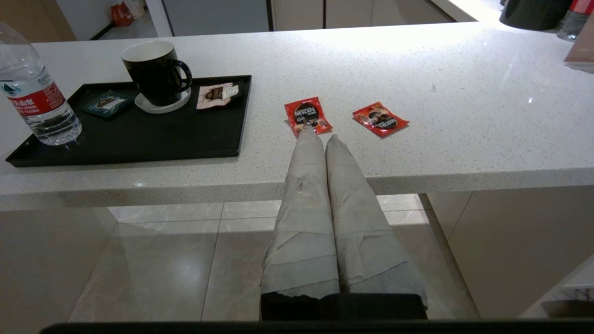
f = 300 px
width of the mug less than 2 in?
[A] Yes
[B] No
[B] No
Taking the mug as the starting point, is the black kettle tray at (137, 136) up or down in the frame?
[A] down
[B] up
[A] down
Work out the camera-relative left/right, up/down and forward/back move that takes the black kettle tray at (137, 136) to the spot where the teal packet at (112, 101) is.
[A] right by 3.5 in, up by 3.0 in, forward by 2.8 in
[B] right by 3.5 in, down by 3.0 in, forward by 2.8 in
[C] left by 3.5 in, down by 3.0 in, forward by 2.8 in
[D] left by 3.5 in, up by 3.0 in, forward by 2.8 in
[D] left by 3.5 in, up by 3.0 in, forward by 2.8 in
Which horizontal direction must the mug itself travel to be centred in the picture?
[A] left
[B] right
[B] right
